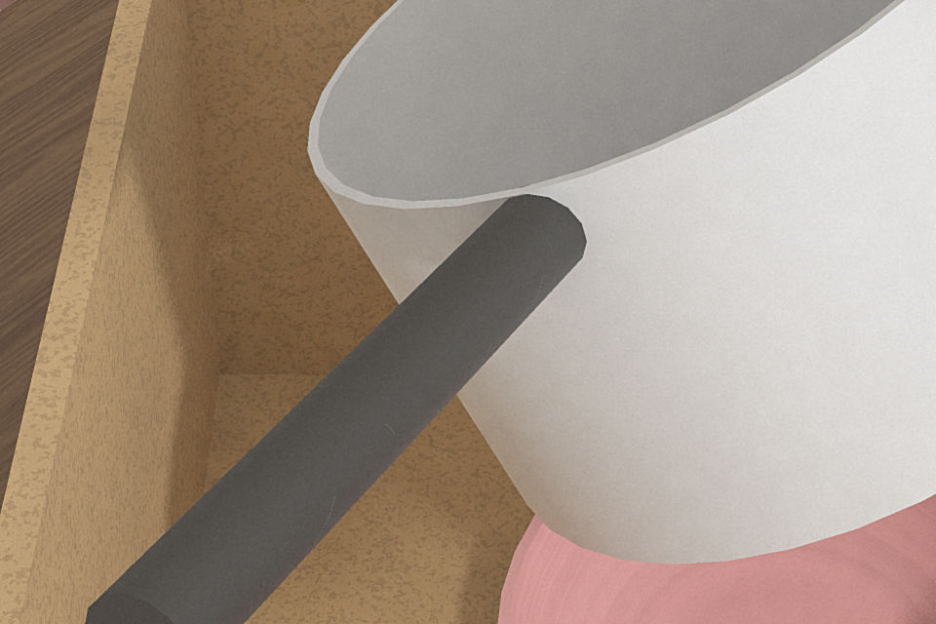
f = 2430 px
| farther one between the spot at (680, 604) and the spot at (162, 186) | The spot at (162, 186). |
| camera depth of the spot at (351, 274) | 36 in. |
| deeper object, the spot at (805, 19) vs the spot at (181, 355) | The spot at (181, 355). |
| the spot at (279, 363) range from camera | 37 in. |
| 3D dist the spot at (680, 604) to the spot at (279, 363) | 12 in. |
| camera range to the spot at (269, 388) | 37 in. |
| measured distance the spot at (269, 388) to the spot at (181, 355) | 4 in. |
